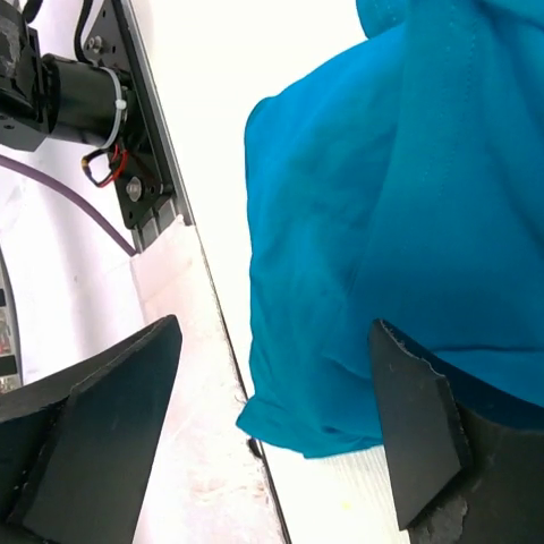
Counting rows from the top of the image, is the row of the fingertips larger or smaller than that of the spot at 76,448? smaller
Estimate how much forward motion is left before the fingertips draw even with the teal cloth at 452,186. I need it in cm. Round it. 3
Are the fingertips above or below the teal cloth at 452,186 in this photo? below
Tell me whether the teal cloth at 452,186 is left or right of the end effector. right
